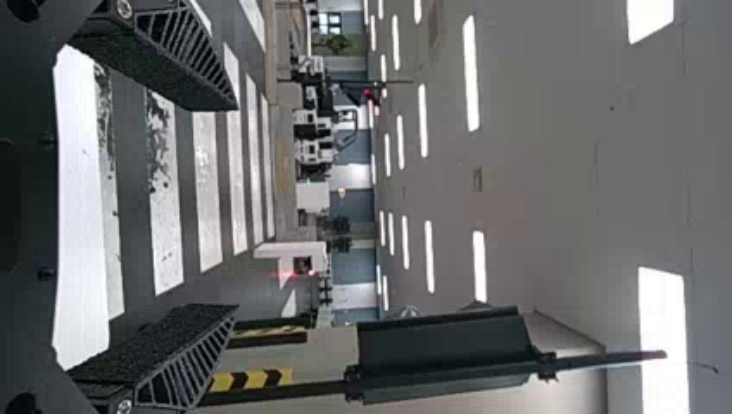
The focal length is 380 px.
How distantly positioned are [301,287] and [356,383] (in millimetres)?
8921

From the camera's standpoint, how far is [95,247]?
566mm

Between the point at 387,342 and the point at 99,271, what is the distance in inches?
45.94

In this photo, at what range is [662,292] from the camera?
5.975ft

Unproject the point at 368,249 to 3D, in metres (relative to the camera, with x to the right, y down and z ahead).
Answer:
(-0.125, 1.657, 14.175)

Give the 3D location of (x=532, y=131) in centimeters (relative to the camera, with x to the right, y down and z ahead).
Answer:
(129.3, -59.2, 300.8)

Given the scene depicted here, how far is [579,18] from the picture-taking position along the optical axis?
93.45 inches

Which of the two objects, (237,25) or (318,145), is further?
(318,145)

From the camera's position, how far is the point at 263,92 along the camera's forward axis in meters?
5.89

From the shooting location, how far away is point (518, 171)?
3256 mm

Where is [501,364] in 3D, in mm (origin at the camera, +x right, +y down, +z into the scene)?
(514, 634, 1480)

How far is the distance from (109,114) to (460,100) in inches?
150.68

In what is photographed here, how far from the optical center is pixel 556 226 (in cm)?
271.5

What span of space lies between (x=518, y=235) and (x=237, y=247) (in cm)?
282.6

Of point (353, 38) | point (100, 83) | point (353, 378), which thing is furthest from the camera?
point (353, 38)

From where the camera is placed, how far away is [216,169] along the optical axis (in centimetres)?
346.2

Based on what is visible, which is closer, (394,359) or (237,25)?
(394,359)

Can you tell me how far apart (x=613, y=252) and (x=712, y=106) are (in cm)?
91.9

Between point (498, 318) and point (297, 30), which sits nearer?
point (498, 318)

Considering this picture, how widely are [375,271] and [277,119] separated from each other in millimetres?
8553

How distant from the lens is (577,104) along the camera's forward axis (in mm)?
2418

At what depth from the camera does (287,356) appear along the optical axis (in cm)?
249.2

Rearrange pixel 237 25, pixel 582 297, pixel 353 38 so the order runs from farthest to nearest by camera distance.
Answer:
pixel 353 38
pixel 237 25
pixel 582 297
